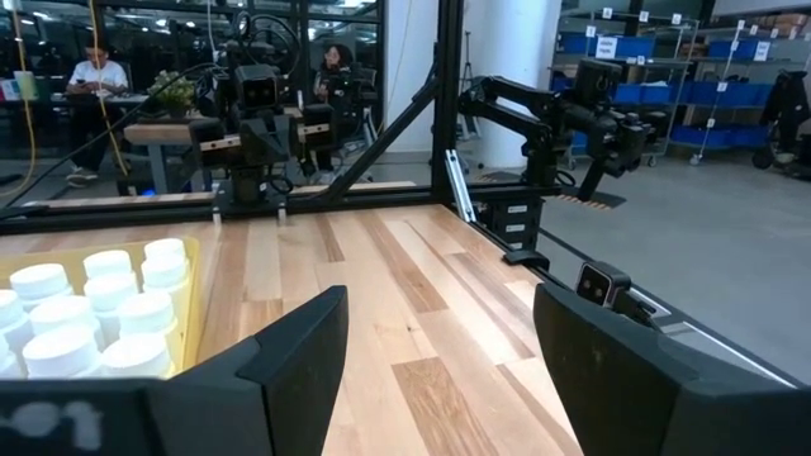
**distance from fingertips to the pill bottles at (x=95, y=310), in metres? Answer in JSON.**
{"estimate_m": 0.341}

